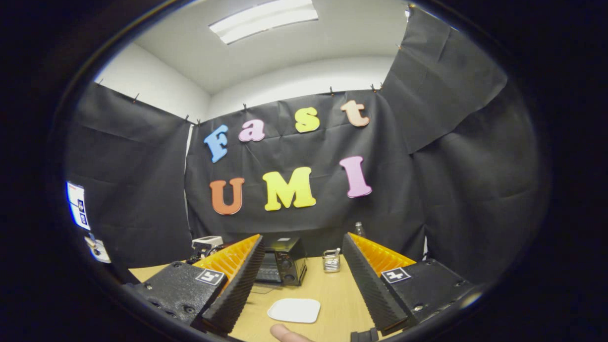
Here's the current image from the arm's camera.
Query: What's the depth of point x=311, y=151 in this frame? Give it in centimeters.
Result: 118.2
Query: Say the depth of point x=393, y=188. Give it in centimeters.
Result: 93.4
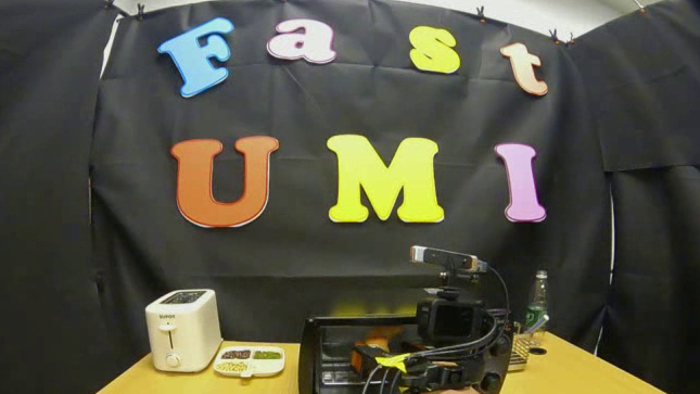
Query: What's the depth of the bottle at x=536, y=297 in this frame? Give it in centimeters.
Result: 78.4
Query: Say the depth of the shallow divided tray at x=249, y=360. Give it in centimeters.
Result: 62.7
